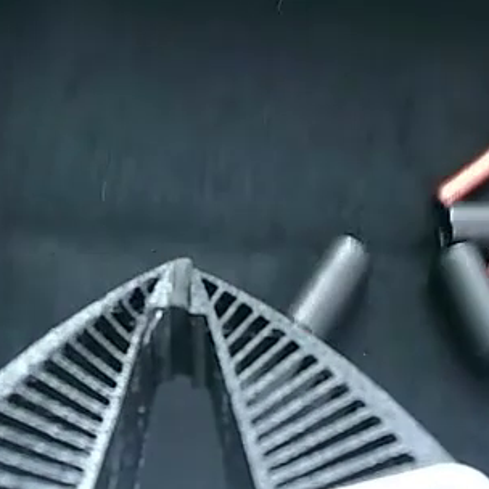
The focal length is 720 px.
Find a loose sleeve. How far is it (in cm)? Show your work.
Location: (328, 280)
Edge pixels: (314, 273), (353, 298)
Apparent span = sqrt((353 - 314)^2 + (298 - 273)^2) = 46 px
Actual span ≈ 1.4 cm
Distance from the camera = focal length * actual span / apparent span = 720 * 1.4 / 46 = 21.9 cm
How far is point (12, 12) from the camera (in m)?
0.319
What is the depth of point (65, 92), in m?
0.290
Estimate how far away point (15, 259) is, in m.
0.245
